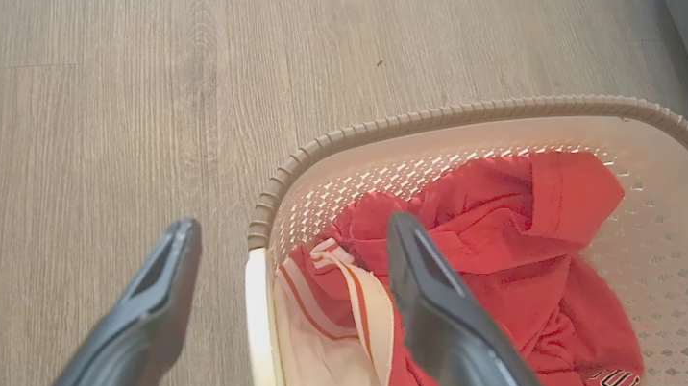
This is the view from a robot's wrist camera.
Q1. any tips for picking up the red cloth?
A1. Pinch a raised fold and lift slowly so it doesn't snag on the basket or drag other items along.

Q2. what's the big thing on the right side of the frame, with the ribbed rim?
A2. a beige plastic laundry basket

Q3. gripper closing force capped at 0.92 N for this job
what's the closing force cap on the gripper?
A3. The gripper closing force is capped at 0.92 N.

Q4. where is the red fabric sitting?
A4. It's inside the beige basket.

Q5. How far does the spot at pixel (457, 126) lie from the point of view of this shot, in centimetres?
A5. It's about 29.6cm away.

